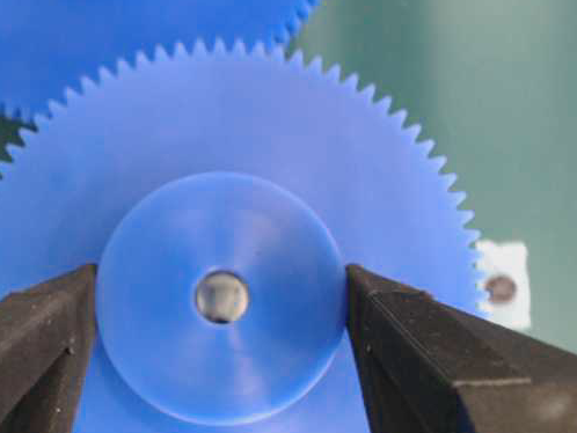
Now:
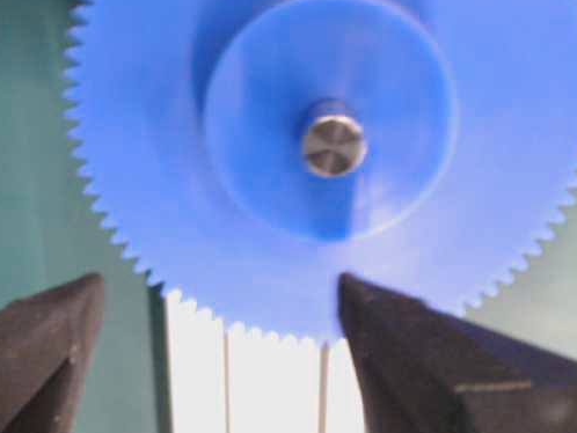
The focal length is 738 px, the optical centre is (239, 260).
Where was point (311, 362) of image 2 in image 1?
hidden
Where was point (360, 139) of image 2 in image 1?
moved
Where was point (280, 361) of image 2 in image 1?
hidden
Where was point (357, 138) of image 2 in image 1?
moved
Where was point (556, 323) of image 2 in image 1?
hidden
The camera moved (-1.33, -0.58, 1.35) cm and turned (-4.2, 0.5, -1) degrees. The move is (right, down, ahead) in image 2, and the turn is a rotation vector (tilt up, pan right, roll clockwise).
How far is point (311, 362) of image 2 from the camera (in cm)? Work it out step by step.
Same point in image 1: hidden, so can't triangulate
Estimated depth ≈ 26.9 cm
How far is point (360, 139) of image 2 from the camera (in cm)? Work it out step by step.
Same point in image 1: it moved, so can't triangulate
Estimated depth ≈ 14.7 cm
